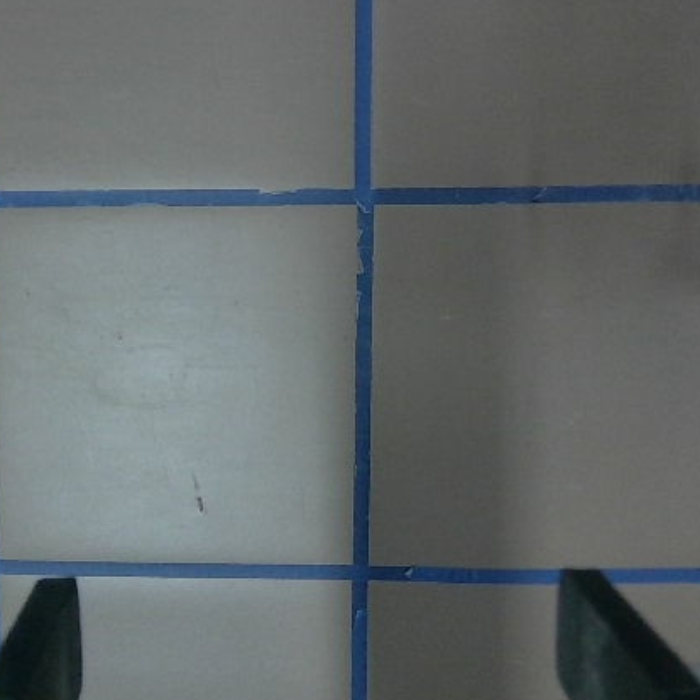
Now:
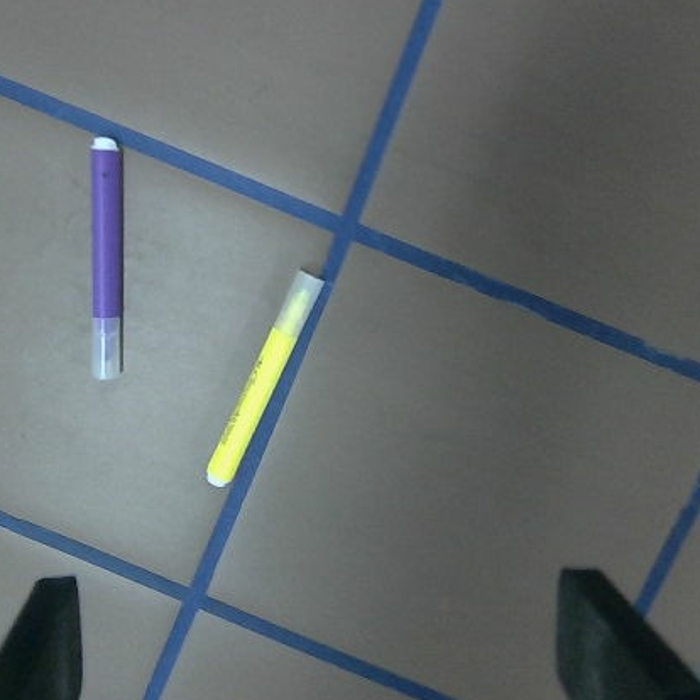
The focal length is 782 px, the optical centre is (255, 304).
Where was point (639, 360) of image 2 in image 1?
[260, 209]
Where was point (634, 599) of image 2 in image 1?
[357, 417]
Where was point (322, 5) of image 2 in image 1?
out of view
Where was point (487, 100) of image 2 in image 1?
[36, 47]
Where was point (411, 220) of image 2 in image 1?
[21, 170]
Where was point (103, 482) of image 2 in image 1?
out of view
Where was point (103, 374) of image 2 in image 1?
out of view
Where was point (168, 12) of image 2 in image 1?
out of view
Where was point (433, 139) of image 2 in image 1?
[8, 96]
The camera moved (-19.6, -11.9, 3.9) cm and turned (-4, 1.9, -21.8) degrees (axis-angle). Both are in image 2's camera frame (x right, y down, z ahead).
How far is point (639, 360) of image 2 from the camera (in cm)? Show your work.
Same point in image 1: (260, 209)
Lens distortion: small
Corrected for the turn = (260, 209) rotated by (4, -1.9, 21.8) degrees = (280, 158)
Parallax in x = 280 - 639 = -359 px
Pixels from centre = 280 - 255 = 25 px
Depth = (focal length × move right - pixels from centre × move ahead) / parallax = (782 × (-19.6) - 25 × 3.9) / (-359) = (-15327.2 - 97.5) / (-359) = -15424.7 / (-359) = 43.0 cm
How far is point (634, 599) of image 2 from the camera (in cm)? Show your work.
Same point in image 1: (357, 417)
Lens distortion: small
Corrected for the turn = (357, 417) rotated by (4, -1.9, 21.8) degrees = (292, 387)
Parallax in x = 292 - 634 = -342 px
Pixels from centre = 292 - 255 = 37 px
Depth = (focal length × move right - pixels from centre × move ahead) / parallax = (782 × (-19.6) - 37 × 3.9) / (-342) = (-15327.2 - 144.3) / (-342) = -15471.5 / (-342) = 45.2 cm
